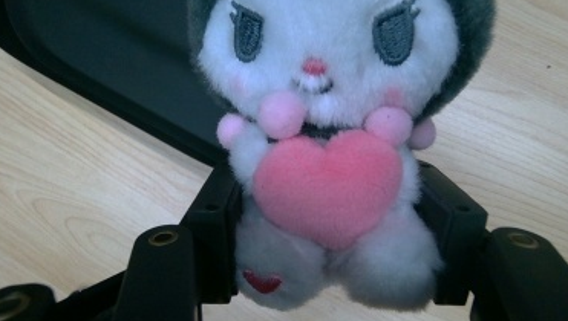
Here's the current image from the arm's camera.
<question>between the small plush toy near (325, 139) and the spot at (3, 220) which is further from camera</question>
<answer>spot at (3, 220)</answer>
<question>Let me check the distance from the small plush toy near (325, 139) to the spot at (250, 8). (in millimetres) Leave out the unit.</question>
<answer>28</answer>
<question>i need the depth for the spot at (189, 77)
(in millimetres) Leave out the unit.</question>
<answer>236</answer>
